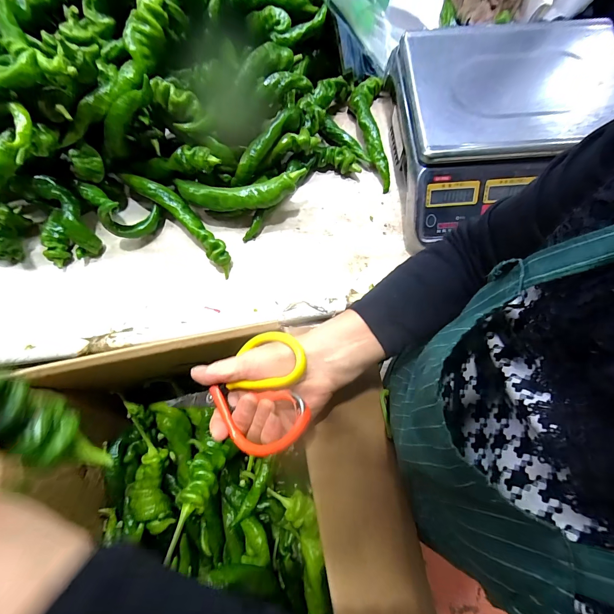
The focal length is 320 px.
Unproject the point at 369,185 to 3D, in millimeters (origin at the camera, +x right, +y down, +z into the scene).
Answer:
(109, -208, 547)

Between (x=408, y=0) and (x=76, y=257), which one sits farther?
(x=408, y=0)

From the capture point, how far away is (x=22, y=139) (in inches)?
15.06

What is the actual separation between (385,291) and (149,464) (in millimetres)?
404

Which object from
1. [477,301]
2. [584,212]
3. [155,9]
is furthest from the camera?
[155,9]

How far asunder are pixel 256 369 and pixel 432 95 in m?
0.454

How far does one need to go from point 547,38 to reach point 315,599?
86.6 centimetres

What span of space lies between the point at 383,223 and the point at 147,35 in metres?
0.403

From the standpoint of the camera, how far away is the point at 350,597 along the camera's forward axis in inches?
10.87

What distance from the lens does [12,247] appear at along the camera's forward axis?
49.4 cm

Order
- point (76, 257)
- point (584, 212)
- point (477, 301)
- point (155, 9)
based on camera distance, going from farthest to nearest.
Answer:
point (76, 257), point (155, 9), point (477, 301), point (584, 212)

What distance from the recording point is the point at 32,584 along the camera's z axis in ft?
0.403

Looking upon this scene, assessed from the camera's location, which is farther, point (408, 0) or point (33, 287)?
point (408, 0)

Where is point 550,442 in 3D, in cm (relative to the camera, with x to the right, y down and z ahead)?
(13.1, 7.3, 16.6)

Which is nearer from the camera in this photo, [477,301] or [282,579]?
[477,301]

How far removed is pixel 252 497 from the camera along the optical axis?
420mm

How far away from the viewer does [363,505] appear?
12.86 inches

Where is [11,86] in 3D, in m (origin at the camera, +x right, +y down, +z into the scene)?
(-0.330, -0.246, 0.369)

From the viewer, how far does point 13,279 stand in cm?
51.1

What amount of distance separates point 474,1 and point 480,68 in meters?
0.243

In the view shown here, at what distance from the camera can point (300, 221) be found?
535 millimetres

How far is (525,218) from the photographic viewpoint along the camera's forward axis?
0.274 metres

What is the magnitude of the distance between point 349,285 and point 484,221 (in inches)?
8.73
